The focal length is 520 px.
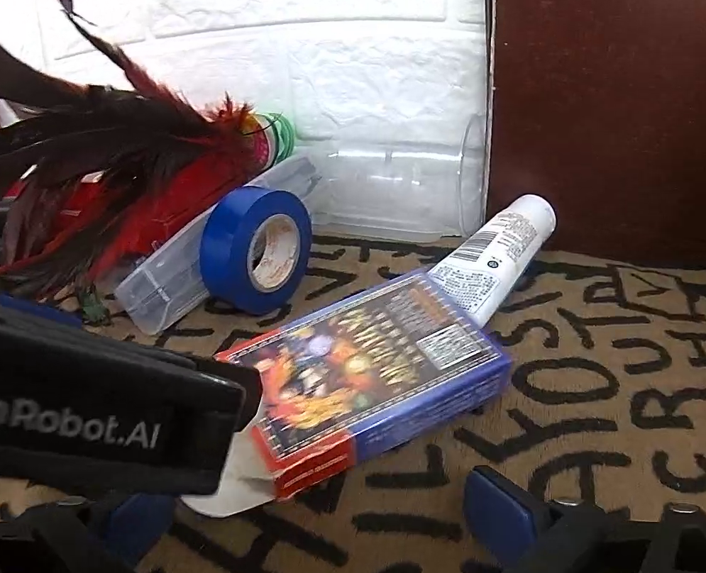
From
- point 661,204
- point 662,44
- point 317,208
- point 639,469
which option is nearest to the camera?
point 639,469

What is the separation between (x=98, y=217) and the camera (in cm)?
23.5

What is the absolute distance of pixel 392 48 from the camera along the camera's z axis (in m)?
0.279

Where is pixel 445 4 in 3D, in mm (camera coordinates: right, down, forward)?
(51, -154, 257)

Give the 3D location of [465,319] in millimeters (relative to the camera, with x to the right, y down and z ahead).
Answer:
(39, 11, 182)

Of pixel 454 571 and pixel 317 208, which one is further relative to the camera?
pixel 317 208

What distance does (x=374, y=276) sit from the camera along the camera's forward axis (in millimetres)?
258

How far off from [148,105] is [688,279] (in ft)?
0.944

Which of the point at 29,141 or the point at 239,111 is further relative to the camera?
the point at 239,111

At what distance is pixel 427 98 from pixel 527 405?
186 mm

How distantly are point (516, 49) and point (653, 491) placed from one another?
0.213 metres

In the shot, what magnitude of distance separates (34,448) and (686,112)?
11.66 inches

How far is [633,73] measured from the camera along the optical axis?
0.750ft

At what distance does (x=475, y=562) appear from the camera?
13.3 cm

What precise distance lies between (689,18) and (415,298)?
0.204m

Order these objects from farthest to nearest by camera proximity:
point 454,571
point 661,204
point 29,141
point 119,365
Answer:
1. point 661,204
2. point 29,141
3. point 454,571
4. point 119,365

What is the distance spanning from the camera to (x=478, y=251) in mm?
243

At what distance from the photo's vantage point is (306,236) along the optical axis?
0.254 metres

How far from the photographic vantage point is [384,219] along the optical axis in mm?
308

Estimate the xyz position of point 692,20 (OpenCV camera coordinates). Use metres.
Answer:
(0.170, -0.138, 0.202)

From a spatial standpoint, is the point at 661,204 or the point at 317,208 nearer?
the point at 661,204

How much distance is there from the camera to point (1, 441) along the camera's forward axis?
5.7 centimetres

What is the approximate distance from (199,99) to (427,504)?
0.950 feet
